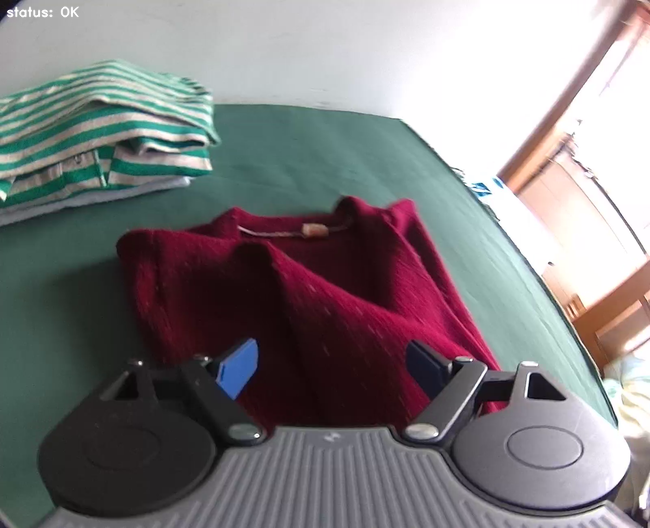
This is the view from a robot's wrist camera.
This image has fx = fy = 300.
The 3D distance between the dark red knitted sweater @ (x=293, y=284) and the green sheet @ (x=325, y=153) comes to 27 centimetres.
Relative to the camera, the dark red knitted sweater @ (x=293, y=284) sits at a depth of 17 centimetres.
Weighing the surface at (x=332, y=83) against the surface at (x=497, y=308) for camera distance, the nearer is the surface at (x=497, y=308).
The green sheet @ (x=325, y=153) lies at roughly 38 centimetres from the camera.
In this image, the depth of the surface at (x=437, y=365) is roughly 11 centimetres.
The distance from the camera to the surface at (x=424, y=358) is 12 centimetres.
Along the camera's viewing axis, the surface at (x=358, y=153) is 42 centimetres out.
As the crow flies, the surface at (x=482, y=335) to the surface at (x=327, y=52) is 47 centimetres.
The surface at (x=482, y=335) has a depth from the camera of 29 centimetres.
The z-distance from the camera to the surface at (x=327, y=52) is 40 centimetres.
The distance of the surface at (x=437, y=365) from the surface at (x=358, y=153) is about 38 centimetres.
